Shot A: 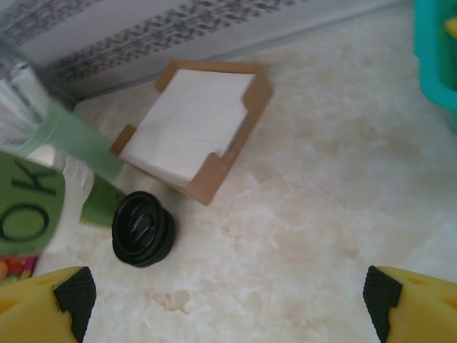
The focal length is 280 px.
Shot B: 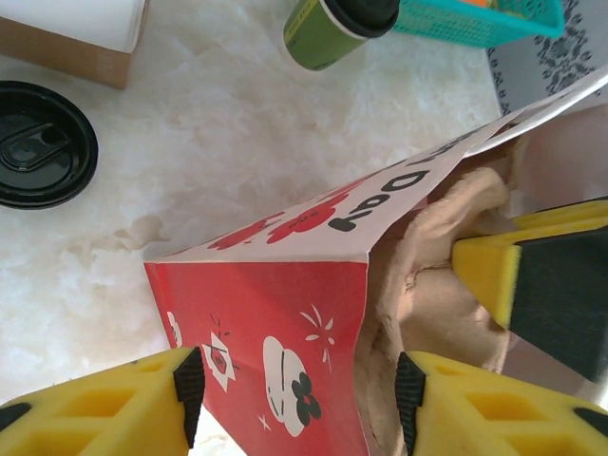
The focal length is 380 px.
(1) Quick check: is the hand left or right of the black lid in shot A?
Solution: right
